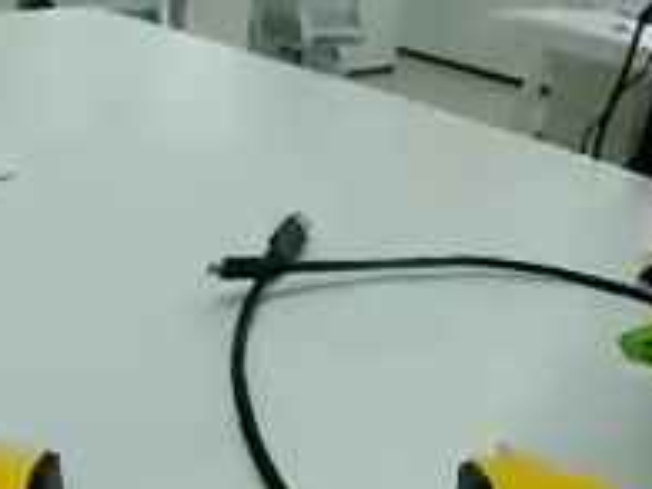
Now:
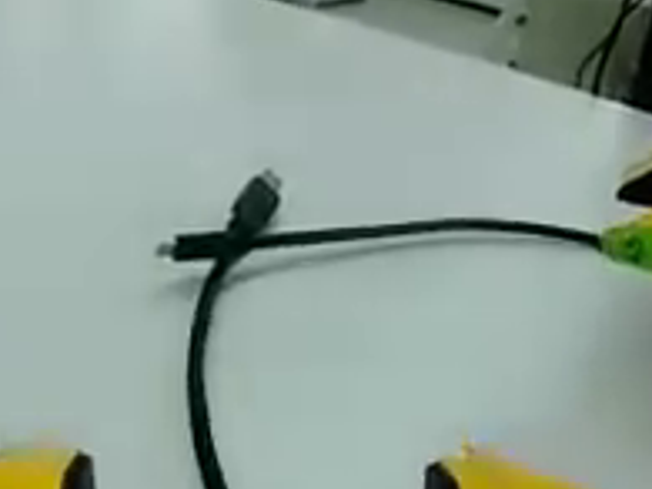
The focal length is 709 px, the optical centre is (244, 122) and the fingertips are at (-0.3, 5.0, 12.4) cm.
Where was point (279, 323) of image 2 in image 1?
[313, 334]
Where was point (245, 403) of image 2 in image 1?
[287, 398]
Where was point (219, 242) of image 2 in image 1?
[258, 266]
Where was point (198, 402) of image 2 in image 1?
[242, 397]
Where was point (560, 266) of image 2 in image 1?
[562, 301]
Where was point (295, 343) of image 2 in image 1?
[324, 349]
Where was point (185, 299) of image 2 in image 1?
[228, 312]
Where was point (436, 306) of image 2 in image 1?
[445, 324]
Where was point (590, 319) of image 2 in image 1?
[581, 341]
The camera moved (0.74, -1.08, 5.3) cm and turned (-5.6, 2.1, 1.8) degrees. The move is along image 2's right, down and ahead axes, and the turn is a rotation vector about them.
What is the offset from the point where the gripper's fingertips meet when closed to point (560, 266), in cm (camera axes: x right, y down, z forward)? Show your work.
In image 1: (562, 301)
Lens distortion: too large to triangulate
Depth ≈ 28.7 cm
Right of the camera ≈ 14.0 cm
Down from the camera ≈ 6.4 cm
Offset = (right, down, depth) - fingertips = (14.0, 6.4, 28.7) - (-0.3, 5.0, 12.4) = (14.3, 1.4, 16.3) cm
Between the fingers? no
